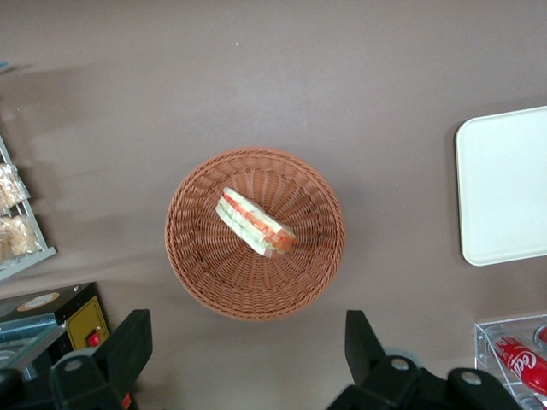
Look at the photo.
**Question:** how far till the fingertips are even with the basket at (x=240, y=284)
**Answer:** 41 cm

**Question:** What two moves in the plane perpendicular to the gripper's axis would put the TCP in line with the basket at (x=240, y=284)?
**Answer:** left 5 cm; down 15 cm

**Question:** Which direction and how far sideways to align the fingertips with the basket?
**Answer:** left 5 cm

